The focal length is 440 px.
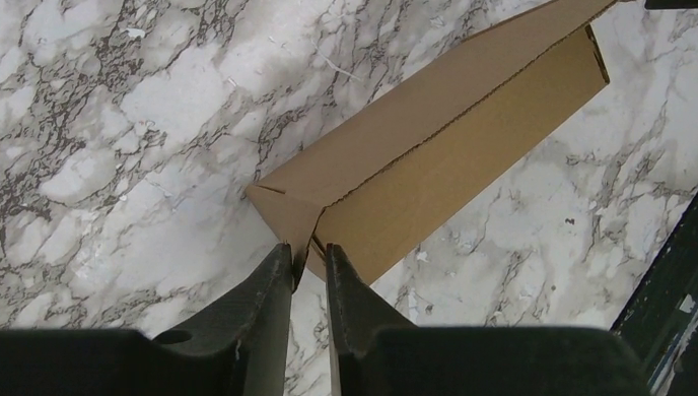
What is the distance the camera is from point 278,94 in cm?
26.5

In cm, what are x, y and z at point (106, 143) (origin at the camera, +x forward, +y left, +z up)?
(23.2, 13.2, 2.9)

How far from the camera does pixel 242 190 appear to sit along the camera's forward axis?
25.9cm

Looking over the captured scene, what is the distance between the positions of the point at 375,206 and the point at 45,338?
156 millimetres

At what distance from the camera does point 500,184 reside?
0.32 metres

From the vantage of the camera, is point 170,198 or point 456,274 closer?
point 170,198

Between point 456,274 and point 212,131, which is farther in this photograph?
point 456,274

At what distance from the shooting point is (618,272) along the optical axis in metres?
0.37

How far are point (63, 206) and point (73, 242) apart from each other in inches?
0.77

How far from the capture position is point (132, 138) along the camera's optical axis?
236mm

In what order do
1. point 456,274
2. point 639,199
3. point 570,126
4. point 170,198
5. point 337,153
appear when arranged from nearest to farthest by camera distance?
point 337,153 → point 170,198 → point 456,274 → point 570,126 → point 639,199

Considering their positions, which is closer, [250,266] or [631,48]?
[250,266]

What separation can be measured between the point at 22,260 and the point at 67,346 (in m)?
0.24

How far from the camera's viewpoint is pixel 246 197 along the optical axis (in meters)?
0.26

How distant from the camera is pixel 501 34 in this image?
0.24m

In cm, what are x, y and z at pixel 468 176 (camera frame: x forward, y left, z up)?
(20.4, -5.4, 1.0)

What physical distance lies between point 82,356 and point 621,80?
0.42 m

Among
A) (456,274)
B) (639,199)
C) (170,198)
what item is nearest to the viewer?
(170,198)

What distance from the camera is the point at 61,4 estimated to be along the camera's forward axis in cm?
22.3

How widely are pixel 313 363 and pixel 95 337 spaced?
26.1 cm

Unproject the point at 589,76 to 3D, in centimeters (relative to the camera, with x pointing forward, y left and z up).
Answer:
(22.8, -12.2, 6.2)

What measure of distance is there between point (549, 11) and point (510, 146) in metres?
0.08

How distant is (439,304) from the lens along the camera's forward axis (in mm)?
308
